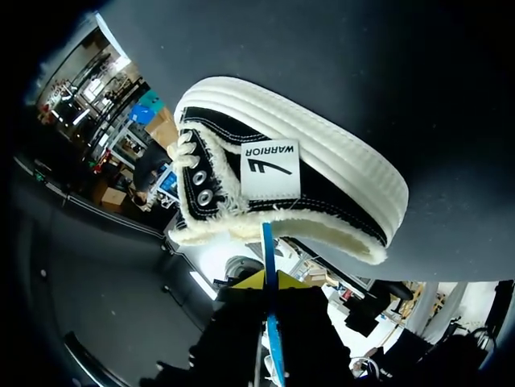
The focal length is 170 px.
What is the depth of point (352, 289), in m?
1.206
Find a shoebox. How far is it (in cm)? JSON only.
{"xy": [162, 129], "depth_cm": 64.1}
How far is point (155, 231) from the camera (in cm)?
341.9
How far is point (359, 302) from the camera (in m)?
1.829
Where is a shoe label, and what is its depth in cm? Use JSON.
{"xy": [270, 172], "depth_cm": 9.3}
